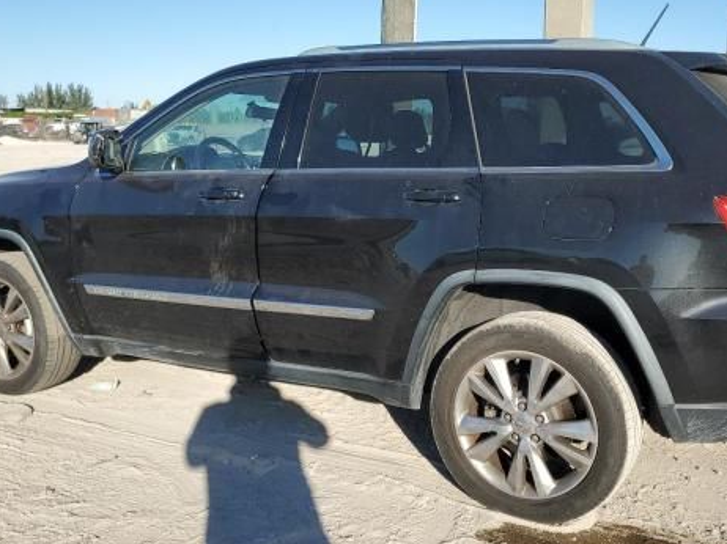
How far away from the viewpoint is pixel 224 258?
11.1 feet

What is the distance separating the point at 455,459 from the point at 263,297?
3.57 feet

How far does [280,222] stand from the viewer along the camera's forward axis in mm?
3200

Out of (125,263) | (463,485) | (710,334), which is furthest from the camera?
(125,263)

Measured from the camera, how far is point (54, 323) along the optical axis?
4.07 metres

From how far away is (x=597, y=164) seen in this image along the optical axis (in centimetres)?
265

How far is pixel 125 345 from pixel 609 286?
2487 mm

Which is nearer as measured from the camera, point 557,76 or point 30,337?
point 557,76

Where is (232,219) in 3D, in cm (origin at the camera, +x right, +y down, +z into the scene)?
(-59, -24, 334)

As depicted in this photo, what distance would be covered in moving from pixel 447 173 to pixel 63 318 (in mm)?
2302

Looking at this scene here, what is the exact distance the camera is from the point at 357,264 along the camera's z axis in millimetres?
3023

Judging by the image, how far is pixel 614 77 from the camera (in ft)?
8.84

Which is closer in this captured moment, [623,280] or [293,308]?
[623,280]

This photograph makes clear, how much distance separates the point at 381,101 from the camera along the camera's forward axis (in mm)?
3200

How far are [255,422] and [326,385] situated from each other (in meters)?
0.68

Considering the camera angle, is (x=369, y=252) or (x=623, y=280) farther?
(x=369, y=252)

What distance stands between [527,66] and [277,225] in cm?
125

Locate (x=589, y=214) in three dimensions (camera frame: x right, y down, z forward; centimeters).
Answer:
(82, -21, 260)

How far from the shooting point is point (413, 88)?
312 cm

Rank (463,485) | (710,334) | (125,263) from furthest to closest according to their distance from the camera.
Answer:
1. (125,263)
2. (463,485)
3. (710,334)

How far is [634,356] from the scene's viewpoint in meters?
2.70

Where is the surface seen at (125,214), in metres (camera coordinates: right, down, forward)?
(-1.16, -0.28, 3.66)

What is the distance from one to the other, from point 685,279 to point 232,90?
7.50 ft
